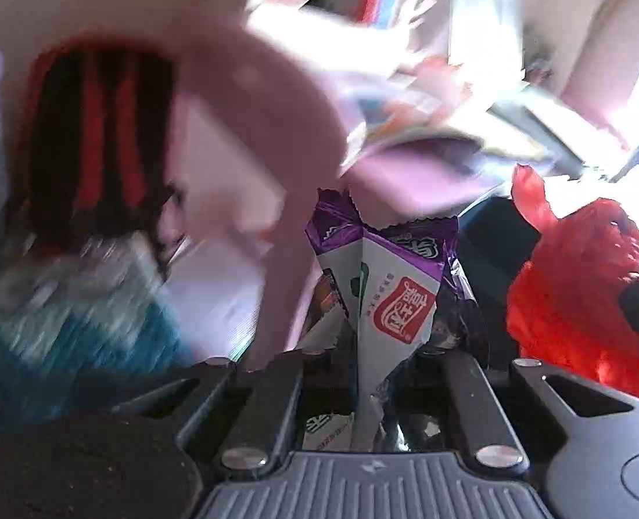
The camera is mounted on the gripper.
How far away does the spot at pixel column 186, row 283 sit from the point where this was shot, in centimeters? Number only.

84.9

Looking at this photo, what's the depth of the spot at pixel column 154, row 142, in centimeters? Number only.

68.9

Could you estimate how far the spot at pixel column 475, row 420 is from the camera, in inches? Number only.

2.7

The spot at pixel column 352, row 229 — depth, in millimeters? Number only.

127

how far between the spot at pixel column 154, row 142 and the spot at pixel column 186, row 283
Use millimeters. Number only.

291

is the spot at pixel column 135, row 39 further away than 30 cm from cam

yes

